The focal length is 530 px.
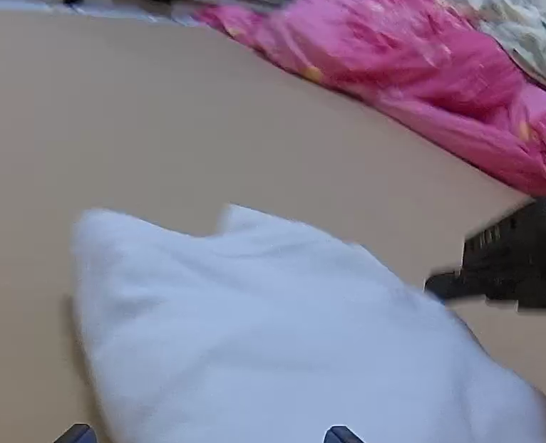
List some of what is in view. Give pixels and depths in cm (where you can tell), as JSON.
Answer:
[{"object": "pink quilt", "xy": [443, 68], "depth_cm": 108.6}, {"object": "white folded garment", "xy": [286, 374]}]

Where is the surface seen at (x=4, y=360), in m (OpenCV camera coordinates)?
(-0.141, 0.070, 0.249)

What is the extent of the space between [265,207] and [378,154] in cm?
36.2

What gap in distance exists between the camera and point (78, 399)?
240 mm

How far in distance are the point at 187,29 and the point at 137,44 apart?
375mm

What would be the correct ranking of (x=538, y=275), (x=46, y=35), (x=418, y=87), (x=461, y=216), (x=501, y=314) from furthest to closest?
(x=418, y=87), (x=46, y=35), (x=461, y=216), (x=501, y=314), (x=538, y=275)

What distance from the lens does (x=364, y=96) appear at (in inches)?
45.16

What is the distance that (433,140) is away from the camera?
106.5cm

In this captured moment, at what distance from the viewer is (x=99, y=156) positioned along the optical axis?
1.648ft

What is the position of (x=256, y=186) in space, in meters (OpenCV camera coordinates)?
(-0.016, -0.036, 0.547)

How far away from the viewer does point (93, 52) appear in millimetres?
874

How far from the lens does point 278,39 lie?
1.268 metres

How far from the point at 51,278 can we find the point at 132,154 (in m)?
0.233

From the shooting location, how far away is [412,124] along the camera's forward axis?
1088mm

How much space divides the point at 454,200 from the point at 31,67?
64.5cm

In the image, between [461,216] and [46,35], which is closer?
[461,216]

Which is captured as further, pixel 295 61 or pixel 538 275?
pixel 295 61

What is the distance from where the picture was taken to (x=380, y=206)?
0.611 meters
